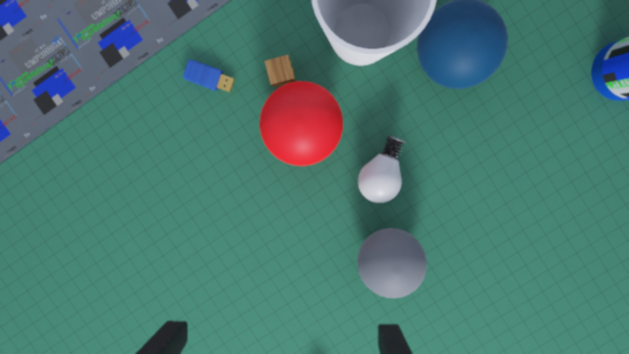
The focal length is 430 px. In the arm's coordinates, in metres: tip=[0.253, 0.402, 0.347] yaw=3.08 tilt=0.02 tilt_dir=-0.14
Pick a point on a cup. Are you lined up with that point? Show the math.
Cup: pixel (371, 26)
Going straight down, the gripper lands at: (317, 194)
Gap right in the image ≈ 0.045 m
Gap up in the image ≈ 0.145 m
Image right, in the arm's axes = (cos(yaw), sin(yaw)) = (cos(3.08), sin(3.08)) = (-0.998, 0.062)
Image up, in the arm's axes = (-sin(yaw), cos(yaw)) = (-0.062, -0.998)
Move = gap right × image right + gap up × image up = 0.045 × (-0.998, 0.062) + 0.145 × (-0.062, -0.998) = (-0.054, -0.142) m
New position = tip + move = (0.253, 0.402) + (-0.054, -0.142) = (0.199, 0.260) m
Distance to move = √((-0.054)² + (-0.142)²) = 0.152 m
Lined up (within 0.02 m)? 0.152 ≥ 0.02, so no
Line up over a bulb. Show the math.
Bulb: pixel (382, 173)
Going straight down, the gripper lands at: (317, 194)
Gap right in the image ≈ 0.054 m
Gap up in the image ≈ 0.022 m
Image right, in the arm's axes = (cos(yaw), sin(yaw)) = (cos(3.08), sin(3.08)) = (-0.998, 0.062)
Image up, in the arm's axes = (-sin(yaw), cos(yaw)) = (-0.062, -0.998)
Move = gap right × image right + gap up × image up = 0.054 × (-0.998, 0.062) + 0.022 × (-0.062, -0.998) = (-0.055, -0.019) m
New position = tip + move = (0.253, 0.402) + (-0.055, -0.019) = (0.198, 0.383) m
Distance to move = √((-0.055)² + (-0.019)²) = 0.058 m
Already lined up (within 0.02 m)? 0.058 ≥ 0.02, so no
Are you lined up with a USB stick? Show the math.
USB stick: pixel (207, 76)
Going straight down, the gripper lands at: (317, 194)
Gap right in the image ≈ -0.094 m
Gap up in the image ≈ 0.102 m
Image right, in the arm's axes = (cos(yaw), sin(yaw)) = (cos(3.08), sin(3.08)) = (-0.998, 0.062)
Image up, in the arm's axes = (-sin(yaw), cos(yaw)) = (-0.062, -0.998)
Move = gap right × image right + gap up × image up = -0.094 × (-0.998, 0.062) + 0.102 × (-0.062, -0.998) = (0.087, -0.108) m
New position = tip + move = (0.253, 0.402) + (0.087, -0.108) = (0.340, 0.294) m
Distance to move = √(0.087² + (-0.108)²) = 0.139 m
Lined up (within 0.02 m)? 0.139 ≥ 0.02, so no
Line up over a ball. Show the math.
Ball: pixel (301, 123)
Going straight down, the gripper lands at: (317, 194)
Gap right in the image ≈ -0.010 m
Gap up in the image ≈ 0.061 m
Image right, in the arm's axes = (cos(yaw), sin(yaw)) = (cos(3.08), sin(3.08)) = (-0.998, 0.062)
Image up, in the arm's axes = (-sin(yaw), cos(yaw)) = (-0.062, -0.998)
Move = gap right × image right + gap up × image up = -0.010 × (-0.998, 0.062) + 0.061 × (-0.062, -0.998) = (0.006, -0.061) m
New position = tip + move = (0.253, 0.402) + (0.006, -0.061) = (0.259, 0.341) m
Distance to move = √(0.006² + (-0.061)²) = 0.061 m
Already lined up (within 0.02 m)? 0.061 ≥ 0.02, so no
